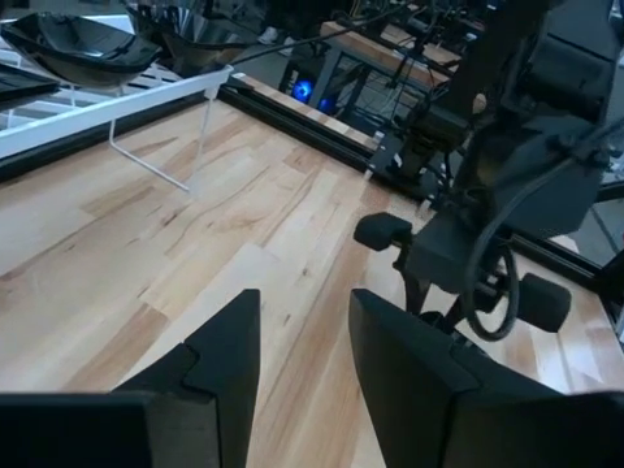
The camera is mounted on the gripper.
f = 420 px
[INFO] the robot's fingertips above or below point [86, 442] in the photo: above
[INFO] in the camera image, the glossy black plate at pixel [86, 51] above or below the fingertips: above
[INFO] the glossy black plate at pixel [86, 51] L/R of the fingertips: left
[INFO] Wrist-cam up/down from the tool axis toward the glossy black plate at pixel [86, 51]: up
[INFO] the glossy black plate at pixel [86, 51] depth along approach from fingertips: 23.5cm
